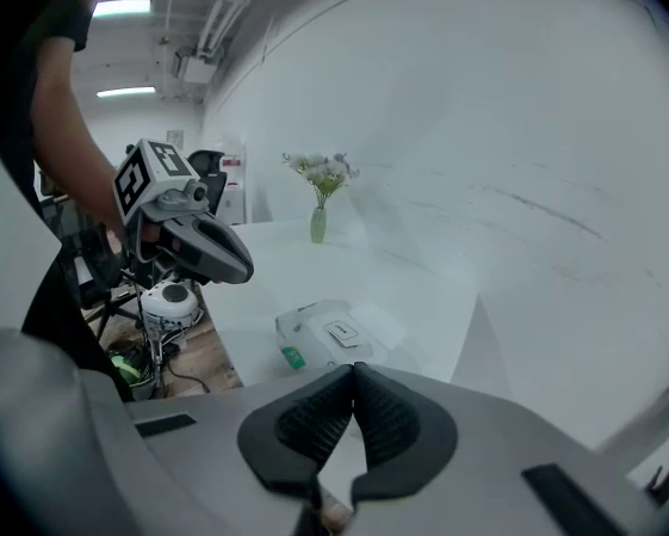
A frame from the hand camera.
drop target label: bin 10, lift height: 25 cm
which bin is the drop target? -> Bin 10
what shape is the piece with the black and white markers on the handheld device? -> It's a cube-like box with flat square faces.
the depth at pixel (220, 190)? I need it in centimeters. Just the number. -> 146.3
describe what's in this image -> A wrist-view shot of a dark gripper facing a white table against a wall, with a vase of flowers and a clear and white packet on it, while a person at the left holds a handheld device with black and white markers.
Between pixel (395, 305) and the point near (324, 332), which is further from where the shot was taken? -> pixel (395, 305)
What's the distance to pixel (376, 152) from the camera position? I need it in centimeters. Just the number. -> 67.3
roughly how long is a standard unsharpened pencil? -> A standard unsharpened pencil is about 19 cm long.
